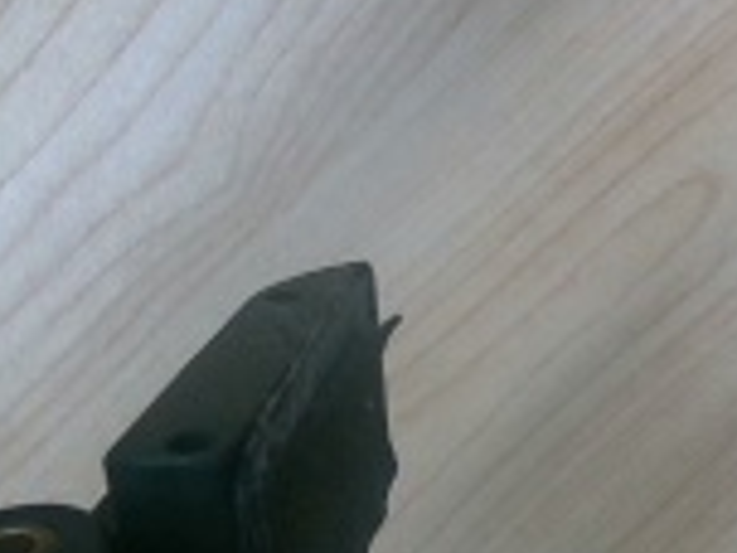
- Depth to point <341, 113>, please.
[a] 34.9 cm [b] 18.5 cm [c] 65.6 cm [d] 9.9 cm
- b
- the depth at point <443, 434>?
[a] 8.7 cm [b] 17.9 cm [c] 36.8 cm
- b
- What's the camera's distance to point <366, 502>?
[a] 5.6 cm [b] 3.0 cm [c] 10.2 cm [d] 1.7 cm
- c
- Camera distance of point <327, 259>?
[a] 36.5 cm [b] 13.2 cm [c] 18.5 cm [d] 26.0 cm
- c
- For this image, is point <143, 341> less than 40 cm away from the camera?
[a] No [b] Yes
- b
- Estimate the real-world distance between point <666, 65> and point <143, 341>.
[a] 20.3 cm [b] 10.0 cm
- b
- What distance separates point <327, 259> from point <366, 502>?
[a] 39.1 cm [b] 18.4 cm [c] 8.6 cm
- c
- Give me the range from the camera to point <666, 65>.
[a] 87.5 cm [b] 17.3 cm [c] 29.7 cm [d] 51.0 cm
- b
